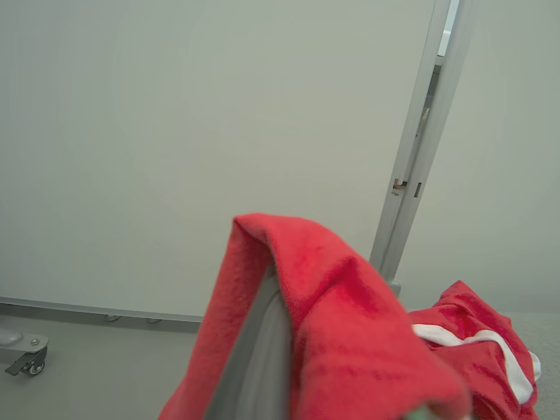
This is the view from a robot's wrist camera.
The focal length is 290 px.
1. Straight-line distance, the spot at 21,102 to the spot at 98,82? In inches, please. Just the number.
6.4
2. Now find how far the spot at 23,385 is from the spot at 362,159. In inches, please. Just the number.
34.2
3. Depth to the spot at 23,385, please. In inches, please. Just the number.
23.5
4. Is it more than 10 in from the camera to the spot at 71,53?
Yes.
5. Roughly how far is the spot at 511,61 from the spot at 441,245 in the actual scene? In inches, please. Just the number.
16.4
